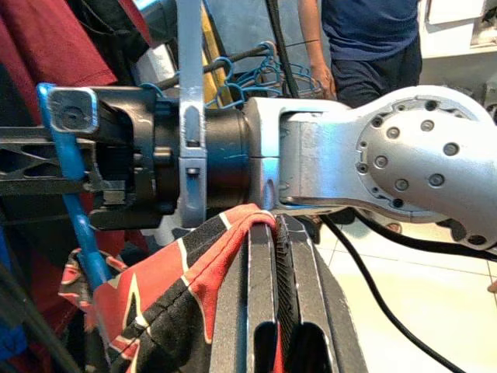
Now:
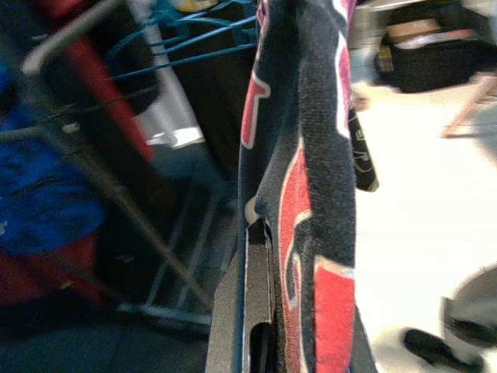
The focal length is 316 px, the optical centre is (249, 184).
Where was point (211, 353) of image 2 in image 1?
moved
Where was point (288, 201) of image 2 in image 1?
moved
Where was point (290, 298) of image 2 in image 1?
moved
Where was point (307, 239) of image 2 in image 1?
moved
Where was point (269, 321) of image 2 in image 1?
moved
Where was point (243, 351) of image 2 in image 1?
moved
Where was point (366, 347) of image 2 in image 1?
on the gripper
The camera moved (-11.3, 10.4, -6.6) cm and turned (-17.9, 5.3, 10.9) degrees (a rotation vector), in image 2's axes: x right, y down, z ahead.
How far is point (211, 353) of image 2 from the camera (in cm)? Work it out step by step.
In image 1: it moved, so can't triangulate
Depth: about 6.5 cm
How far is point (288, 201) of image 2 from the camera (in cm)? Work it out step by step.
In image 1: it moved, so can't triangulate
Depth: about 6.9 cm
